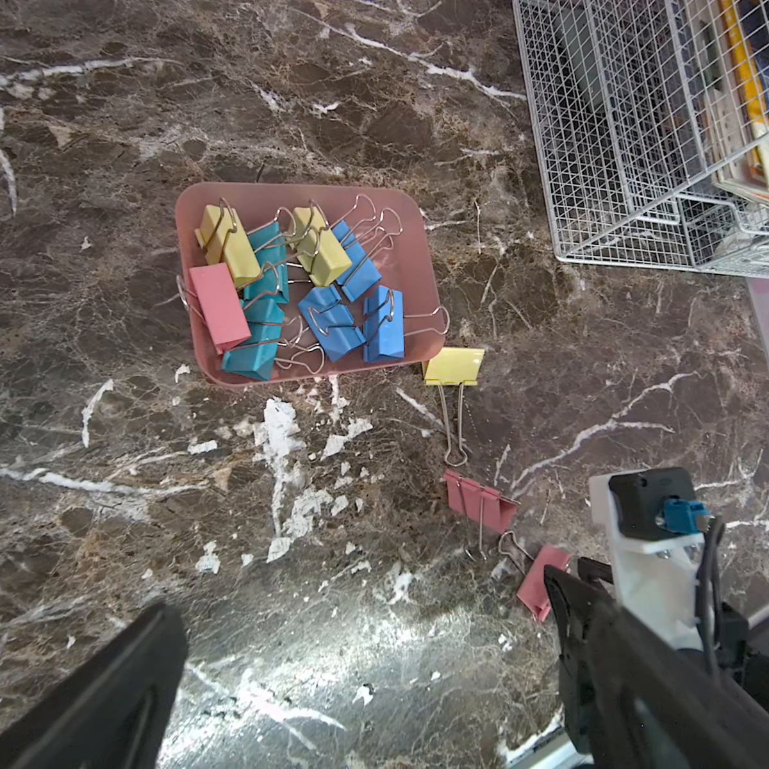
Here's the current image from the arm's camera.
With depth held fixed, what translation aligns the gripper with the pink clip at column 210, row 279 (cm)?
Left by 11.6 cm; up by 1.7 cm.

With depth held fixed, what translation aligns the gripper with the yellow clip at column 223, row 233 (cm)?
Left by 11.1 cm; up by 4.0 cm.

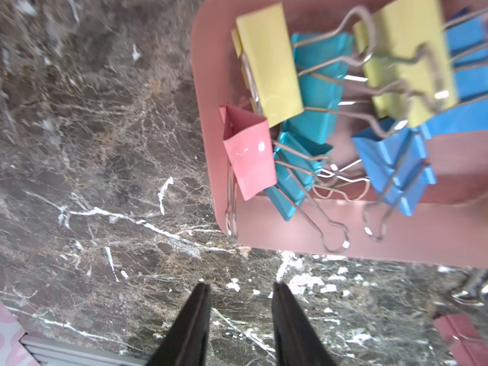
With depth held fixed, what translation aligns the gripper with the pink clip at column 247, row 140 (cm)?
Right by 0.3 cm; up by 4.7 cm.

With depth held fixed, what translation aligns the gripper with the blue clip at column 401, row 148 (cm)?
Right by 9.2 cm; up by 4.2 cm.

